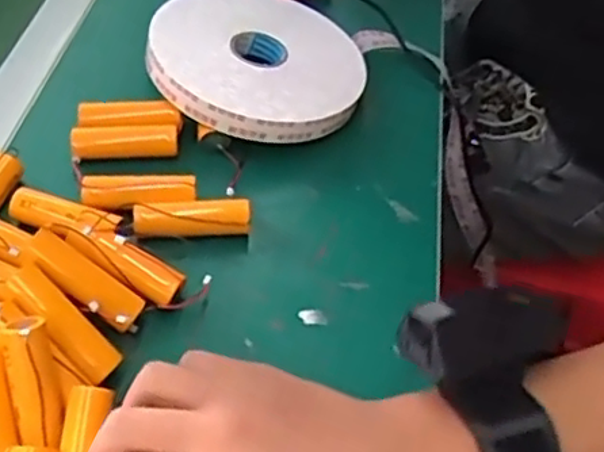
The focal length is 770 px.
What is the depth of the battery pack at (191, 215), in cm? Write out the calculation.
Endpoints: (132, 221), (251, 216)
Real size ≈ 7.4 cm
Size in pixels = √((251 - 132)² + (221 - 216)²) = 119 px
Depth = focal length · real size / size in pixels = 770 · 7.4 / 119 = 47.9 cm
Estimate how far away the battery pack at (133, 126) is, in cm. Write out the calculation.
Endpoints: (70, 132), (182, 128)
Real size ≈ 7.6 cm
Size in pixels = √((182 - 70)² + (132 - 128)²) = 112 px
Depth = focal length · real size / size in pixels = 770 · 7.6 / 112 = 52.2 cm
